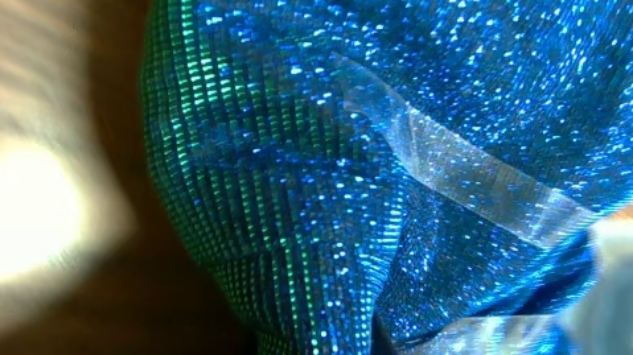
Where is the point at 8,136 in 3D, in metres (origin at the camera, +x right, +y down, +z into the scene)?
(-0.053, -0.007, 0.073)

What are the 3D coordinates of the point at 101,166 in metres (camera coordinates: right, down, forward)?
(-0.041, -0.002, 0.082)

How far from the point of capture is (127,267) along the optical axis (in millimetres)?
87

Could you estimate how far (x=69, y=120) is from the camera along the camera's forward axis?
78mm

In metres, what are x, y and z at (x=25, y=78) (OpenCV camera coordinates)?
(-0.051, -0.017, 0.074)

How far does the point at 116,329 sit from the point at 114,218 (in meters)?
0.022

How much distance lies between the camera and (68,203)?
0.261 feet

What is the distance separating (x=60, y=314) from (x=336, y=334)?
0.052 meters

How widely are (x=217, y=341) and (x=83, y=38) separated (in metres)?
0.071

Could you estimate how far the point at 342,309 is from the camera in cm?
6.8

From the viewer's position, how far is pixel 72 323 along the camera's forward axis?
8.0cm

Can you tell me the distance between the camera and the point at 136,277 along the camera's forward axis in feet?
0.288

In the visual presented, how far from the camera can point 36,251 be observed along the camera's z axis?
0.077 m

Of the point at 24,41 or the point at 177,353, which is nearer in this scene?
the point at 24,41

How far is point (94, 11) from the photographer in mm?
81

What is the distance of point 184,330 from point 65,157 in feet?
0.145

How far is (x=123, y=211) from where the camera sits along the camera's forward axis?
8.6cm

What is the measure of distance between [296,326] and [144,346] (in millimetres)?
41
